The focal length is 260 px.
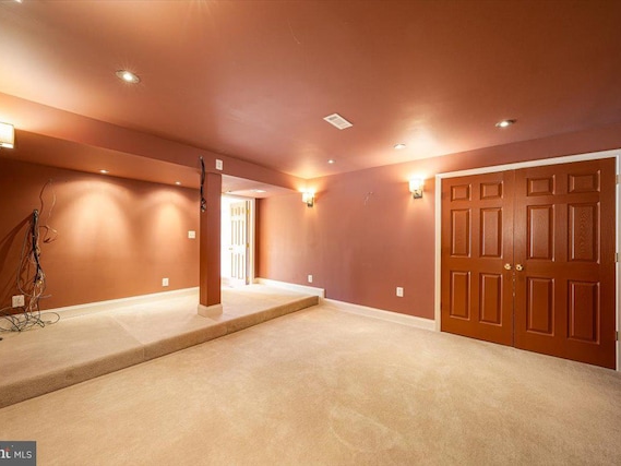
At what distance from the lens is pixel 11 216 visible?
3274mm

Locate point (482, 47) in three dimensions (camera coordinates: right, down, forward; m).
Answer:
(1.08, -1.17, 1.63)

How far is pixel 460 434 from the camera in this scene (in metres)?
1.78

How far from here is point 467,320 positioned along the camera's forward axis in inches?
139

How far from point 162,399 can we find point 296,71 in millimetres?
2773

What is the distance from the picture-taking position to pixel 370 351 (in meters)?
3.05

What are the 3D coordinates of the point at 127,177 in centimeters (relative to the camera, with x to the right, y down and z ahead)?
(-298, -90, 420)

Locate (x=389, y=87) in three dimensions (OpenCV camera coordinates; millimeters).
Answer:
(631, -1167, 2082)

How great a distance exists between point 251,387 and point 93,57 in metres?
2.79

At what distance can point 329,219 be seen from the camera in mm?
5021

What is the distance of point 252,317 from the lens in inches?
151

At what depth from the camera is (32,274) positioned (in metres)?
3.45

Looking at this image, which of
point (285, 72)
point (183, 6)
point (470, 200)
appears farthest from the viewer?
point (470, 200)

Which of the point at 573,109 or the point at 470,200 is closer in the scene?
the point at 573,109

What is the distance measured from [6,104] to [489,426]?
4691 millimetres

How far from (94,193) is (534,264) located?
612cm

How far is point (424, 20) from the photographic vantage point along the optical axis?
144 centimetres

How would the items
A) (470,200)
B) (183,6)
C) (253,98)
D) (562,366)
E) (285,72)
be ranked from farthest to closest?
(470,200)
(562,366)
(253,98)
(285,72)
(183,6)

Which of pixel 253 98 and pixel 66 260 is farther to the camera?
pixel 66 260

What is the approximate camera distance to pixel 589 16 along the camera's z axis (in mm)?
1412

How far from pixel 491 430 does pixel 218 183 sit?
3942 millimetres

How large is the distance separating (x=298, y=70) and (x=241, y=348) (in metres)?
2.91

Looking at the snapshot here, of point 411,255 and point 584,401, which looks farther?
point 411,255
